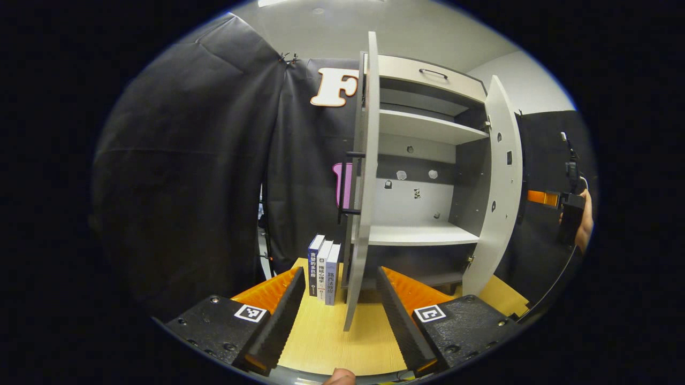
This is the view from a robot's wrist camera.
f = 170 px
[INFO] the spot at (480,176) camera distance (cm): 49.6
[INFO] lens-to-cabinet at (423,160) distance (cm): 70.9
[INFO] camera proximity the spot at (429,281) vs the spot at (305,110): spot at (429,281)
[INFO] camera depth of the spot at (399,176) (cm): 72.3
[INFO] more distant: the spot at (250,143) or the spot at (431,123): spot at (250,143)
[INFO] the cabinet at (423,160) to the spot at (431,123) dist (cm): 26.1
